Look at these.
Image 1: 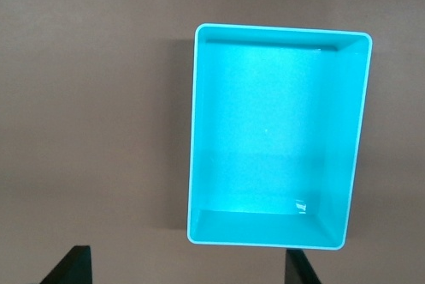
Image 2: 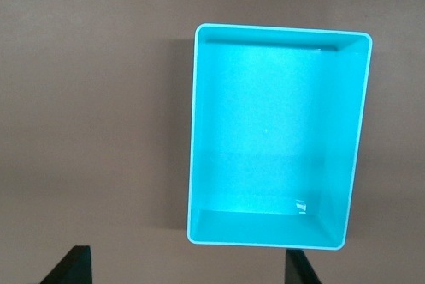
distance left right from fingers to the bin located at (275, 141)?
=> I'd say 122 mm right.
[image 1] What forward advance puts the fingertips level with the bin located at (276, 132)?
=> Close to 416 mm.
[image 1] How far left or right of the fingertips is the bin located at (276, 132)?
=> 123 mm right, approximately.
